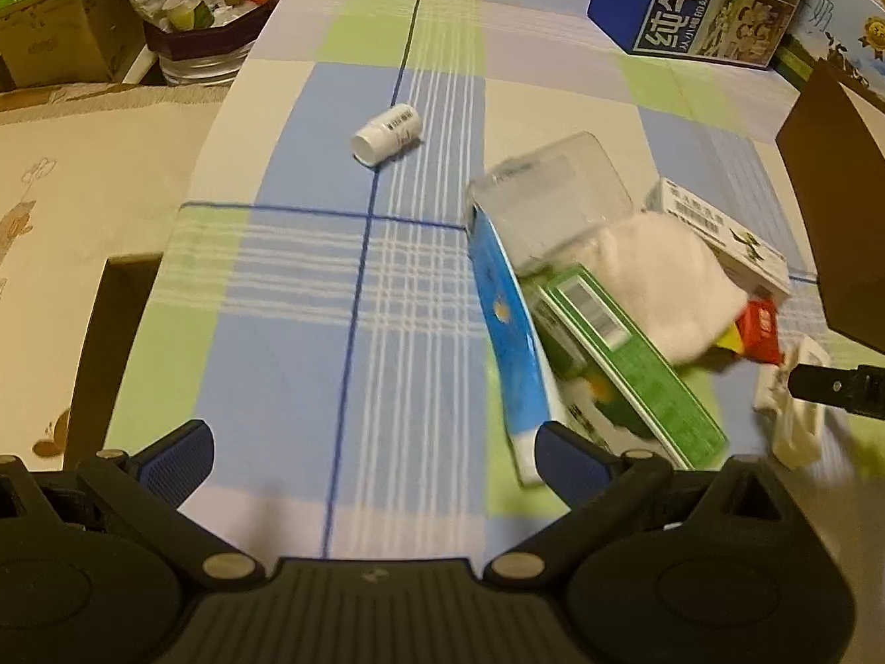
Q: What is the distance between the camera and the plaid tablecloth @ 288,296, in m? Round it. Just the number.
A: 0.28
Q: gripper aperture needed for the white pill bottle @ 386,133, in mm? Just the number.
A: 30
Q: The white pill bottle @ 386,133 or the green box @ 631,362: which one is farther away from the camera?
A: white pill bottle
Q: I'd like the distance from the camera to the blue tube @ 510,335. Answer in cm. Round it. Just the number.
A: 24
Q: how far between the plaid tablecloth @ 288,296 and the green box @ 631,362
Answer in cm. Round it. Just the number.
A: 18
